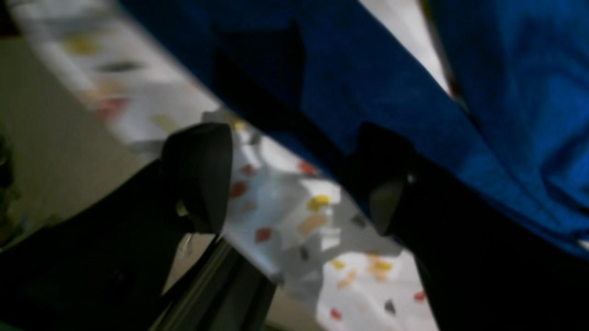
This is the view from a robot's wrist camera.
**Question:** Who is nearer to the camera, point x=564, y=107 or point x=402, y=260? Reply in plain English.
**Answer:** Point x=564, y=107 is closest.

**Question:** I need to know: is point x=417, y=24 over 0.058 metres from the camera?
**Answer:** Yes

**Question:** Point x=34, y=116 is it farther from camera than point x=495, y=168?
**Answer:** Yes

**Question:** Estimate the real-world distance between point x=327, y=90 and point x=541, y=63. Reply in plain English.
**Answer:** I get 0.077 metres.

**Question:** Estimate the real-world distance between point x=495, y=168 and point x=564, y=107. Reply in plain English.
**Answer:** About 0.031 metres, straight-line.

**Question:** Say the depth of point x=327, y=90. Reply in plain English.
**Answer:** Close to 0.106 metres.

